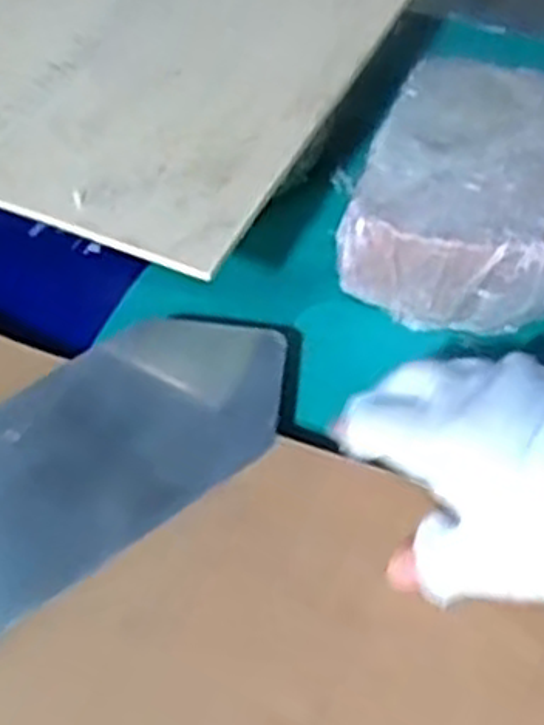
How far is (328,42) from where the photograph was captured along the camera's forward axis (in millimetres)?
524

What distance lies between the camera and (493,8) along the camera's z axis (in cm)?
183.0

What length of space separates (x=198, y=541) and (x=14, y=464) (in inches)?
3.47

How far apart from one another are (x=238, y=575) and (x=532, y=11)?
1673mm

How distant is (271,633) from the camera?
39.9cm

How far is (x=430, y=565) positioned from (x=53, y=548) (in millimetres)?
156

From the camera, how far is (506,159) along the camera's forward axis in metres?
0.501

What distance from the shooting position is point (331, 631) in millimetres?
396

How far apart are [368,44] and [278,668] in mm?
312

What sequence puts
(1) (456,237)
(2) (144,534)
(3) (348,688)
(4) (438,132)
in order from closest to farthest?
(3) (348,688), (2) (144,534), (1) (456,237), (4) (438,132)

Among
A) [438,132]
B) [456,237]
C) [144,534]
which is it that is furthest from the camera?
[438,132]

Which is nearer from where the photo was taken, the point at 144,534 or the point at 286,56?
the point at 144,534

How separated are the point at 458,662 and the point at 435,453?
3.24 inches

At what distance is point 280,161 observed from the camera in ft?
1.579

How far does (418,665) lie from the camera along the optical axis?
0.383 meters

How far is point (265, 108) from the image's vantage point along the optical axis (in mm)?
501

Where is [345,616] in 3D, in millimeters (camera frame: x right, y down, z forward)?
(30, 102, 400)

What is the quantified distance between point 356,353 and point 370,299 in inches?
1.13

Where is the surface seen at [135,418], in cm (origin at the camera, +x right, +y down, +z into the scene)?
(-6.2, 2.6, 45.9)

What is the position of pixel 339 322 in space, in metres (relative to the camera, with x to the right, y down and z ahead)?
(0.035, -0.021, 0.527)

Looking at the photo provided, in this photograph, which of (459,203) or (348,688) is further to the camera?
(459,203)

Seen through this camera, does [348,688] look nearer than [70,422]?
Yes

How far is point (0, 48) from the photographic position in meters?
0.564
